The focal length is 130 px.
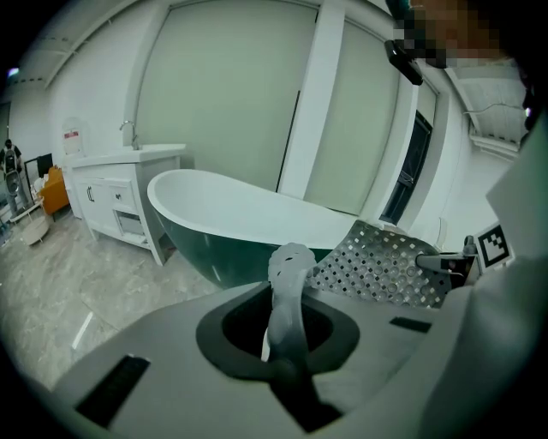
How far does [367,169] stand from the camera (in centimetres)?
110.3

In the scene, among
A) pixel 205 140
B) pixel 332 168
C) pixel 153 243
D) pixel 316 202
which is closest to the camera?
pixel 153 243

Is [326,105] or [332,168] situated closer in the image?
[326,105]

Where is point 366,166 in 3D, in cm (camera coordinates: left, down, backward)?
(-93.9, -53.2, -108.9)

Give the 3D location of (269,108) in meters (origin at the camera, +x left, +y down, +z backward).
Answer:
(0.035, -0.879, -0.840)

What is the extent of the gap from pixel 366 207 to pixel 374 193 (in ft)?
0.599

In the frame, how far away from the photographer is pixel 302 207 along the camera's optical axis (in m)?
0.990

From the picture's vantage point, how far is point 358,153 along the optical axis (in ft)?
3.356

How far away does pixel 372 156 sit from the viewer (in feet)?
3.394

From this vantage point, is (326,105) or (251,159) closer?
(326,105)

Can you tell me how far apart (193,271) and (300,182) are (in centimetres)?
109.5

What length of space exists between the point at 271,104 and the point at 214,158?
0.649 meters

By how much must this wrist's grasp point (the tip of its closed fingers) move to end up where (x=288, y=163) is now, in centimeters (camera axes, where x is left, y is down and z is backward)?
(-10.9, -48.5, -83.5)

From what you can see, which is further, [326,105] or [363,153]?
[363,153]

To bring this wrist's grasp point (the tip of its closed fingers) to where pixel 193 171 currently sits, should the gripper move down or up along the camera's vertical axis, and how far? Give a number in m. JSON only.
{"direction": "up", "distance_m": 0.372}

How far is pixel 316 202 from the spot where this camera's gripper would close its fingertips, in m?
1.249

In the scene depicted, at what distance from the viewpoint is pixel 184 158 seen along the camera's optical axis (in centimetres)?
97.9

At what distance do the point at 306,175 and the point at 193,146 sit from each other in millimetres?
1010

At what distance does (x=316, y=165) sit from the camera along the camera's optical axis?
1.074m

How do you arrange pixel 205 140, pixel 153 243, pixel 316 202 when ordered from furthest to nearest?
pixel 316 202
pixel 205 140
pixel 153 243

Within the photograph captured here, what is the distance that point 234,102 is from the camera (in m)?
0.796

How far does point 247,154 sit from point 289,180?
1.400ft

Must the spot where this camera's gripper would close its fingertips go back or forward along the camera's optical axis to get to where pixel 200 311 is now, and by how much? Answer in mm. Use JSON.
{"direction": "back", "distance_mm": 53}

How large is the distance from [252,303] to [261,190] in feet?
3.042

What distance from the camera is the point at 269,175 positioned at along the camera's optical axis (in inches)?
44.08

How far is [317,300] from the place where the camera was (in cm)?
7.3

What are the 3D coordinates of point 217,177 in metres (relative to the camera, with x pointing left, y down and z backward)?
(0.397, -0.302, -0.856)
